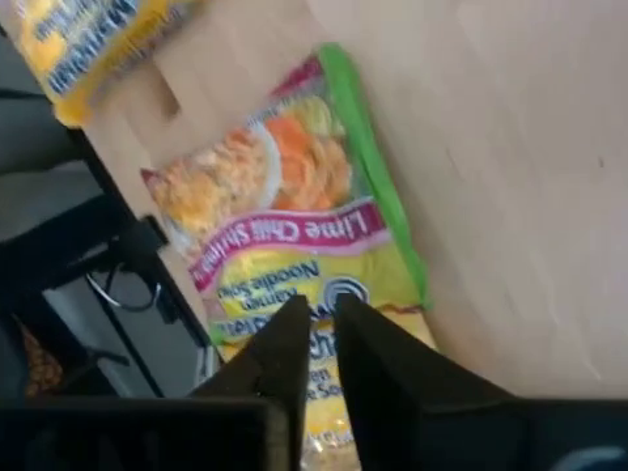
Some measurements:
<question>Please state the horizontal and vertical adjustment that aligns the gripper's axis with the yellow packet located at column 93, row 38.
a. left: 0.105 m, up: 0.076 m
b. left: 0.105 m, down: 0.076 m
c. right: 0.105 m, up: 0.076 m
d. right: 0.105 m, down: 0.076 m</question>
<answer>a. left: 0.105 m, up: 0.076 m</answer>
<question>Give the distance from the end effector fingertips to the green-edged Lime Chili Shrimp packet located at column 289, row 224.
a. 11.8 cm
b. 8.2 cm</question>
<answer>b. 8.2 cm</answer>
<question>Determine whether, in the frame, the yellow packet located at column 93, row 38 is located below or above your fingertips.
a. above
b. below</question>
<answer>a. above</answer>
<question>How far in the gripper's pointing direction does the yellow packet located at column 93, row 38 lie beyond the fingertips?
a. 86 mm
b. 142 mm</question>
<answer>b. 142 mm</answer>
